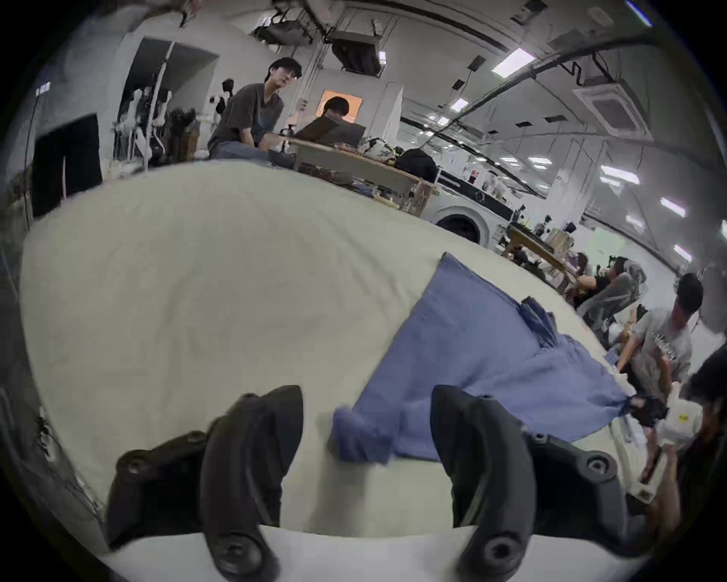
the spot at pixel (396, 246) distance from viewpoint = 18.5 inches
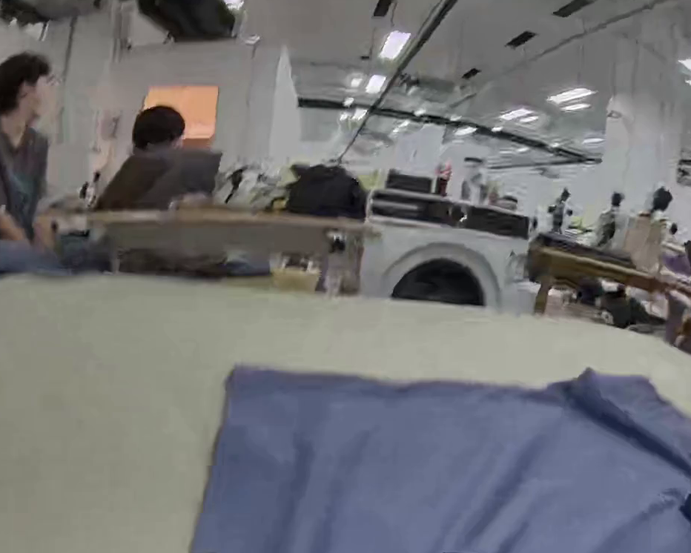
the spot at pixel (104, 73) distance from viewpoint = 194.9 inches
